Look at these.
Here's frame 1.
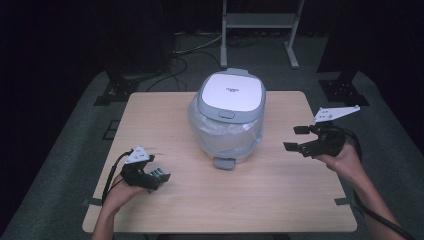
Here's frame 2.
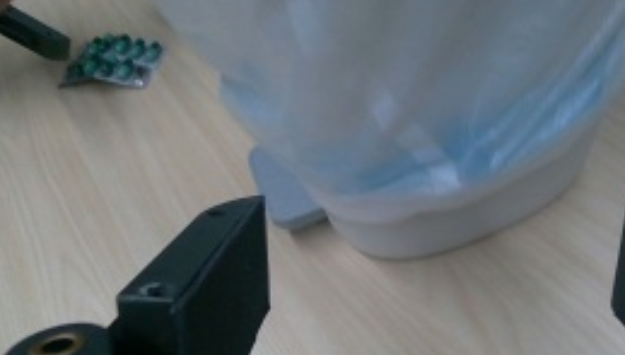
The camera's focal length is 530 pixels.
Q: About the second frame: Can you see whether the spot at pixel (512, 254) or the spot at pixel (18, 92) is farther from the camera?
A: the spot at pixel (18, 92)
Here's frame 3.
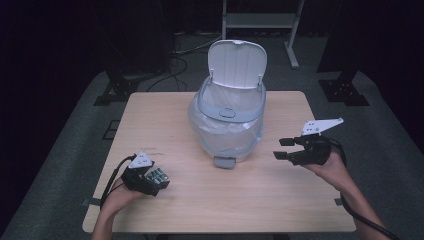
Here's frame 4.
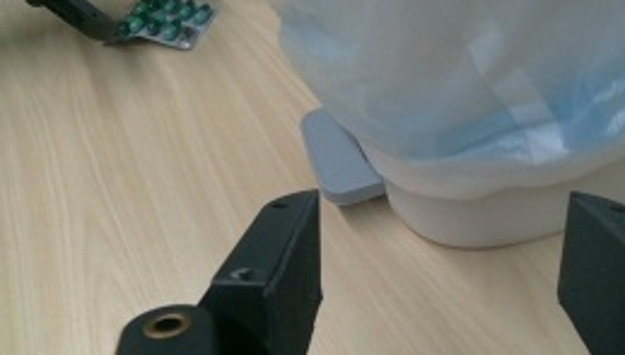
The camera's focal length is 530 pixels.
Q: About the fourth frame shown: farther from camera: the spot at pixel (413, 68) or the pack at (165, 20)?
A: the pack at (165, 20)
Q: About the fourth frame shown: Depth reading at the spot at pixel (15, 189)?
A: ~14.3 inches
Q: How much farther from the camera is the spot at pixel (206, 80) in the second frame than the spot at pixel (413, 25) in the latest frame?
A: 11.4 inches
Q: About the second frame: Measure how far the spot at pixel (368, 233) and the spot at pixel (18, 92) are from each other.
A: ~13.9 inches
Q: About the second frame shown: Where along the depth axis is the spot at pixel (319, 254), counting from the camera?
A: ~12.7 inches
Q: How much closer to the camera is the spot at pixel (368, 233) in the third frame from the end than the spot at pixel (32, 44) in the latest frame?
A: 7.2 inches
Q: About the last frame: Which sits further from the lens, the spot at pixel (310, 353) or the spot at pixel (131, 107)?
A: the spot at pixel (131, 107)
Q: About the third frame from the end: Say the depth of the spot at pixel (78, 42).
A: ~20.3 inches
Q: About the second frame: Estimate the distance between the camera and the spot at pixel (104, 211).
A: ~15.0 inches
